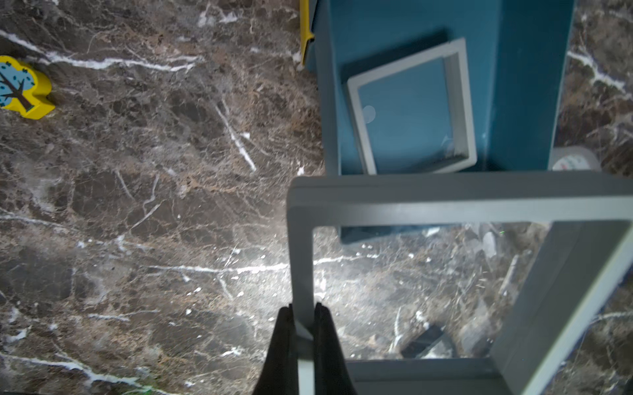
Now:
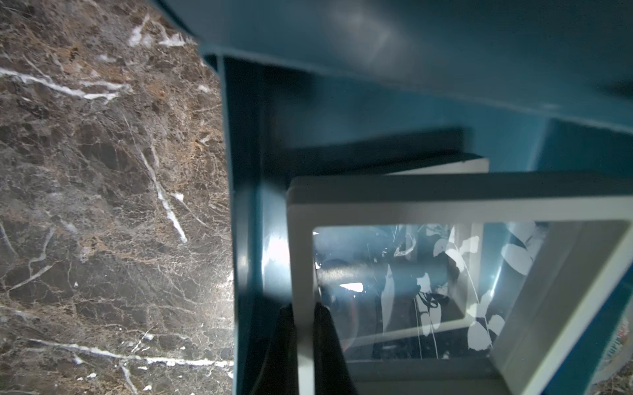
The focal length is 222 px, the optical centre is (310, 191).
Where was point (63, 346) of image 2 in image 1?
[174, 269]
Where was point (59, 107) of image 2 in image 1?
[154, 80]
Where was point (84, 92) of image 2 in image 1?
[170, 66]
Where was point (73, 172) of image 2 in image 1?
[168, 129]
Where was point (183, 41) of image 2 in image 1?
[236, 17]
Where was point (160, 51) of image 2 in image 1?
[220, 28]
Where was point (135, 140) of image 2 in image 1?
[210, 97]
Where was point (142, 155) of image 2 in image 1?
[216, 107]
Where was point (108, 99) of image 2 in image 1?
[187, 69]
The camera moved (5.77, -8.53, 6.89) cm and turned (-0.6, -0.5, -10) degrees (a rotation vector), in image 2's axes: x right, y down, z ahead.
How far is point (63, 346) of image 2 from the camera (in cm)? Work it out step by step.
Same point in image 1: (174, 269)
Lens distortion: small, but non-square pixels can throw off triangulation
Depth ≈ 21.8 cm
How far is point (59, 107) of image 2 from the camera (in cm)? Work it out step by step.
Same point in image 1: (154, 80)
Lens distortion: small, but non-square pixels can throw off triangulation
Depth ≈ 18.7 cm
